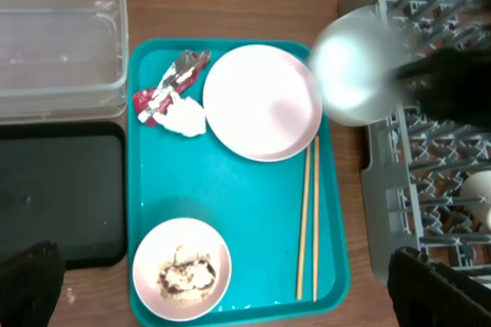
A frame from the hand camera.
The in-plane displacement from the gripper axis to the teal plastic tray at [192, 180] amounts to 51 mm left and 199 mm down.
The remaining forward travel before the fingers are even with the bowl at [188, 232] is 278 mm.
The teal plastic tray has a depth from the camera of 494 mm.
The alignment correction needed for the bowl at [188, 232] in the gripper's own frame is 52 mm left and 236 mm down.
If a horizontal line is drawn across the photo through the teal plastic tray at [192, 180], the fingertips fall below it.
